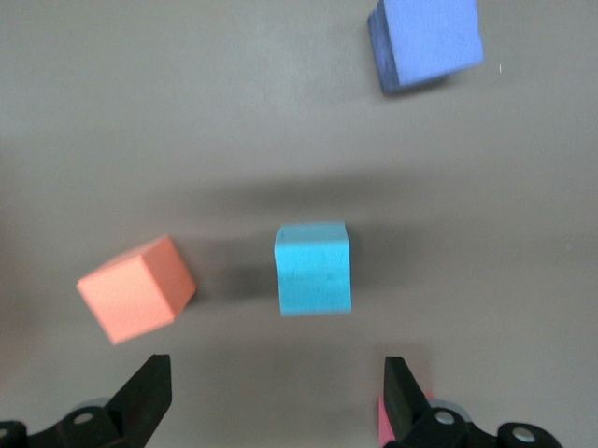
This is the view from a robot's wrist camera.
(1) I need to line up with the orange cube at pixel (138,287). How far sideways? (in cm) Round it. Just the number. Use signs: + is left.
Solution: 12
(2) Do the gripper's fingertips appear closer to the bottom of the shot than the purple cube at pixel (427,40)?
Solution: yes
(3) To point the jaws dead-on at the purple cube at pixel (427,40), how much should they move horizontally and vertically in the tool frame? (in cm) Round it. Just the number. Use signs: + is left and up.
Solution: [-9, 18]
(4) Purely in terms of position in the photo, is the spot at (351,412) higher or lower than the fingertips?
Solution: lower
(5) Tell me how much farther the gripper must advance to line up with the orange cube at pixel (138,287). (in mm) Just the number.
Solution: 127
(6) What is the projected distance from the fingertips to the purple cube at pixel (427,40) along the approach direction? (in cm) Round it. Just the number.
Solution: 9
